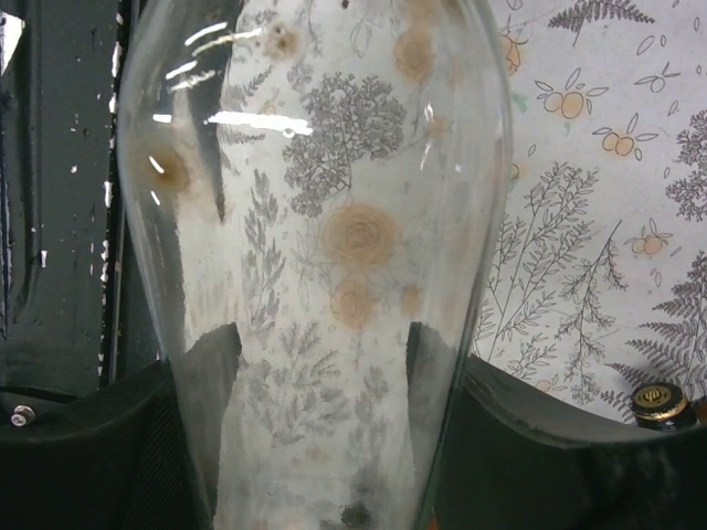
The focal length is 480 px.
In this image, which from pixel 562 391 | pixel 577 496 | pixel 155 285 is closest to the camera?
pixel 577 496

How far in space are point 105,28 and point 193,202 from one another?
3.79 inches

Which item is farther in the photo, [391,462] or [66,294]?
[391,462]

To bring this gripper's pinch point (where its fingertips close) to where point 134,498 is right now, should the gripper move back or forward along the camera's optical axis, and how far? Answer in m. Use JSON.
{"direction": "back", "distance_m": 0.083}

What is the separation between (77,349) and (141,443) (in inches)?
10.56

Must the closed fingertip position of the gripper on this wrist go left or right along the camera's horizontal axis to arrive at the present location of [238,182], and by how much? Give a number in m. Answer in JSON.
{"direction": "left", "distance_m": 0.053}

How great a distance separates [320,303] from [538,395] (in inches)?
8.04

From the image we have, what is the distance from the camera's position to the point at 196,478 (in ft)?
0.32

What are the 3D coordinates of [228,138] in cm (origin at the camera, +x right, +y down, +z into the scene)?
(-6.6, -6.7, 24.8)

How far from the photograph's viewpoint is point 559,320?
0.29 m

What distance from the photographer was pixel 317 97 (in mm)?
242

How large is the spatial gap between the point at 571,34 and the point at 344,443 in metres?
0.27

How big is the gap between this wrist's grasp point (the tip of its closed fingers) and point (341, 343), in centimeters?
15.5

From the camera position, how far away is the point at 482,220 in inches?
10.62

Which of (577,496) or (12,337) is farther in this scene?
(12,337)

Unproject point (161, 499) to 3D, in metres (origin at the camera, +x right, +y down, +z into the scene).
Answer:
(-0.032, 0.040, 0.078)

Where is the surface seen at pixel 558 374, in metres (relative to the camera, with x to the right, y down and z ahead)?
(0.128, 0.069, 0.307)

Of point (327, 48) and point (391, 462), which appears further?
point (391, 462)

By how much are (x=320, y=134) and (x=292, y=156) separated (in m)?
0.02

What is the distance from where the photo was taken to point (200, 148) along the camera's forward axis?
9.87 inches

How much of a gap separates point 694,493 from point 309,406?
293 mm

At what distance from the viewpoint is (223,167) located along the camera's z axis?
0.25 metres

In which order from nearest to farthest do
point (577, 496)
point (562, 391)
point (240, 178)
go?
point (577, 496), point (240, 178), point (562, 391)

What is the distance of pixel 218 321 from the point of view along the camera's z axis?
0.948 feet

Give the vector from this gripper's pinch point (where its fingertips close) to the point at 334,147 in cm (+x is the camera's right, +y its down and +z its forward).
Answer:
(0.0, -8.2, 10.3)

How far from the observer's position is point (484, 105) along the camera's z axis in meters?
0.25

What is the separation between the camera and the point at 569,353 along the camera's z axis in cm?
30.2
